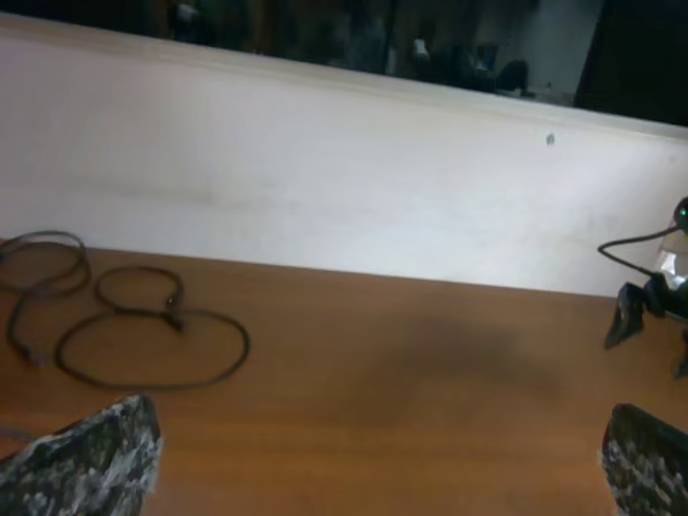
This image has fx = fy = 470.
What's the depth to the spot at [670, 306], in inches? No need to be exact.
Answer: 20
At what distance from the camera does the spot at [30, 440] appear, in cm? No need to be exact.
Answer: 54
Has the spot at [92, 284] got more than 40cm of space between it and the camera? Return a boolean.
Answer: True
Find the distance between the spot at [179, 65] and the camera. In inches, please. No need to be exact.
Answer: 32
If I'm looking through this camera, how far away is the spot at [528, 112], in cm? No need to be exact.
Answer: 85
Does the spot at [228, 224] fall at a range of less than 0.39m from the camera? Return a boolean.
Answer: False
